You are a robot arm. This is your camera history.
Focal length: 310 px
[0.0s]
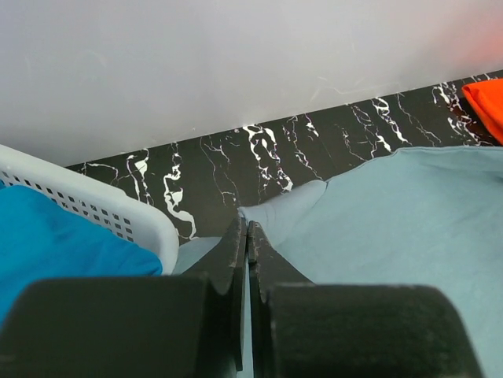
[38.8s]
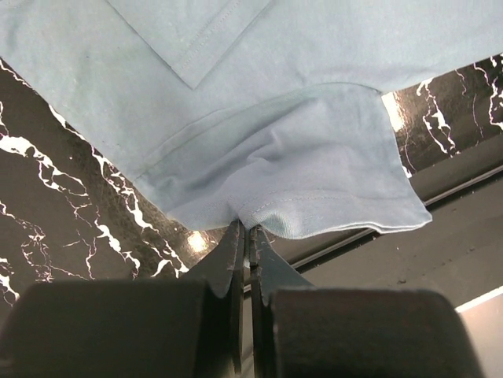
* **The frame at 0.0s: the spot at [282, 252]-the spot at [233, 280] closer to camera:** the spot at [233, 280]
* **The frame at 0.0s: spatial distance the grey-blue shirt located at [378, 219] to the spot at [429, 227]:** 7 cm
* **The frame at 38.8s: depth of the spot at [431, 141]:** 29 cm
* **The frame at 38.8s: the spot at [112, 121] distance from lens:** 25 cm
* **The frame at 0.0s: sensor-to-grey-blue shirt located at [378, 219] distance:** 38 cm
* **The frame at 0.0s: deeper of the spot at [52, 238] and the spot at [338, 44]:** the spot at [338, 44]
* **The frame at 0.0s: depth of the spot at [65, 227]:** 21 cm
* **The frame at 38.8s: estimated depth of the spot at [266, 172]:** 22 cm
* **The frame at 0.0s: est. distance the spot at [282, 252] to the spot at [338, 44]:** 25 cm
